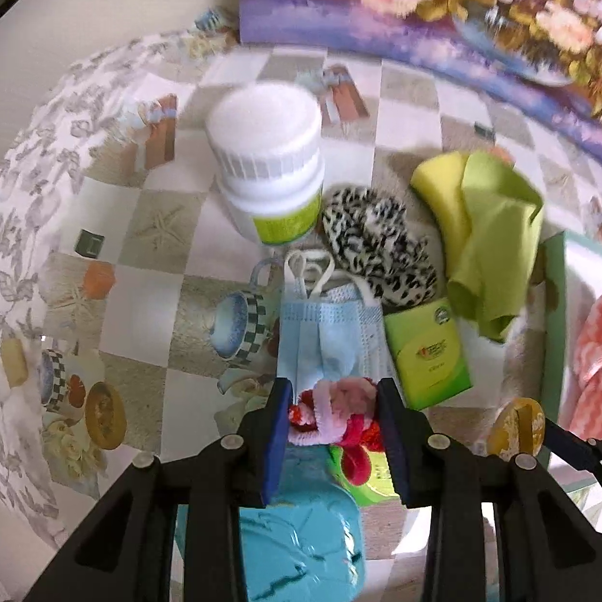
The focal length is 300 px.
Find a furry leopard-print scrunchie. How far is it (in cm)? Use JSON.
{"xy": [376, 235], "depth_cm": 16.8}
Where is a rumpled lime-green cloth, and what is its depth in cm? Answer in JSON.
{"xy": [492, 235], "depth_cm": 16.6}
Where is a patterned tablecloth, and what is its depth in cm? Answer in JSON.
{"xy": [158, 220], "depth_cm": 19.4}
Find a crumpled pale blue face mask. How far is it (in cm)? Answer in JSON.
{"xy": [328, 337], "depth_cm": 17.3}
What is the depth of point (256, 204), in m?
0.135
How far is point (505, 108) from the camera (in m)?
0.249
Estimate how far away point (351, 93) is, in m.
0.229
